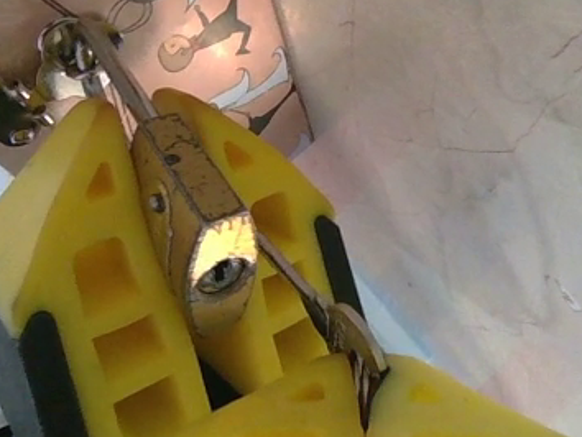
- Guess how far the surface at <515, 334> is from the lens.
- The camera is 229 millimetres from the surface at <515, 334>.
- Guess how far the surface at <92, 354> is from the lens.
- The camera is 104 millimetres from the surface at <92, 354>.
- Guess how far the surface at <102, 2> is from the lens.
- The camera is 146 millimetres from the surface at <102, 2>.
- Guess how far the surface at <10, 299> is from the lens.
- The camera is 100 millimetres from the surface at <10, 299>.
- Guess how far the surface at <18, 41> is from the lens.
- The camera is 139 millimetres from the surface at <18, 41>.
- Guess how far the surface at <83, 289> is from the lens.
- The camera is 107 millimetres from the surface at <83, 289>.
